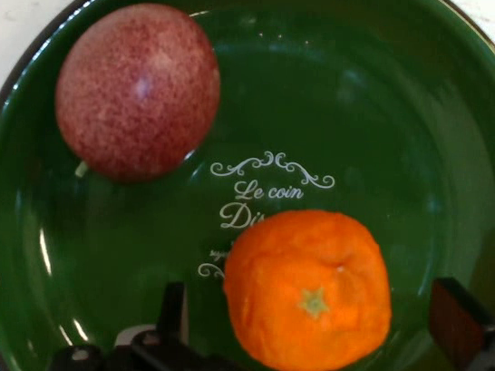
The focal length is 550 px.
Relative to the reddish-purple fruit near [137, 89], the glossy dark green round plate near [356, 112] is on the right in the image.
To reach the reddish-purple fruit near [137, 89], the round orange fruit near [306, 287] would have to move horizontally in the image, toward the left.
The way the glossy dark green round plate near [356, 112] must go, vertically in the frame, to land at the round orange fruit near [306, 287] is down.
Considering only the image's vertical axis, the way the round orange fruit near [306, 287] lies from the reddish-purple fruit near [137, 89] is down.
